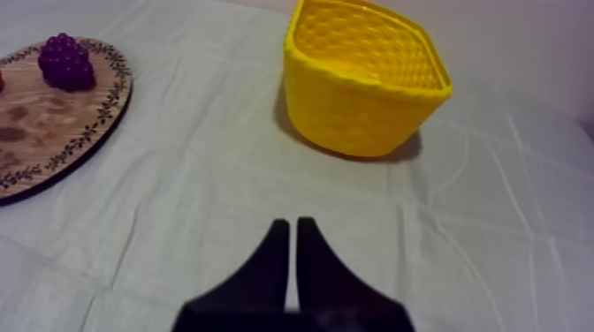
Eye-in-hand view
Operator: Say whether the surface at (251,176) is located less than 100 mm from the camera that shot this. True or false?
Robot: False.
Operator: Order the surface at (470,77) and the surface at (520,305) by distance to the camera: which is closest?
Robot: surface at (520,305)
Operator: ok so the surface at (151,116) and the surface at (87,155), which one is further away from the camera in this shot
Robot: surface at (151,116)
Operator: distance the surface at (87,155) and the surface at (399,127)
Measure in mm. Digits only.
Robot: 321
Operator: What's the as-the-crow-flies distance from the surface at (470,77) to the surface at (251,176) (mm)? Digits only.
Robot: 494
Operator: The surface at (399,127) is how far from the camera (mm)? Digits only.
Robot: 336
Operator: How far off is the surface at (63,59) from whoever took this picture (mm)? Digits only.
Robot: 328
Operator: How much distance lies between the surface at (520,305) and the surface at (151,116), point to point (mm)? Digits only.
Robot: 450
